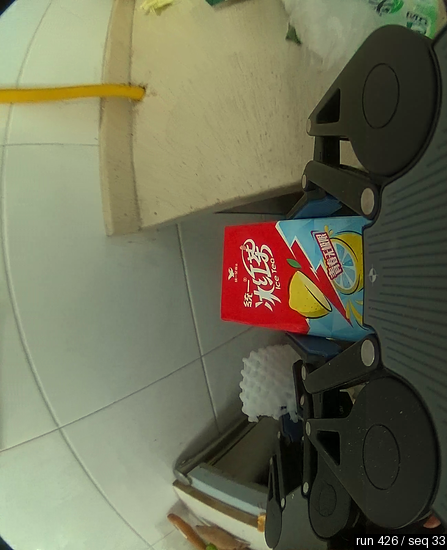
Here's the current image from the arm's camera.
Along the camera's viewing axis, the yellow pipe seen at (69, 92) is 19.8 cm out.
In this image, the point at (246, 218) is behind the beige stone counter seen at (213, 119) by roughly 27.8 cm.
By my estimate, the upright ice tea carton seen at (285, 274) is 12.1 cm from the camera.
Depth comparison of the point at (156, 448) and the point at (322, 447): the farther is the point at (156, 448).
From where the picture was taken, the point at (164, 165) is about 24.9 cm away.
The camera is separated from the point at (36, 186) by 20.3 cm.
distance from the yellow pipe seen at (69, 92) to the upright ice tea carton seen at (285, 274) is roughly 31.7 cm
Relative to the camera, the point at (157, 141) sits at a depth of 25.1 cm.
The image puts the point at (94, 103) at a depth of 24.6 cm.
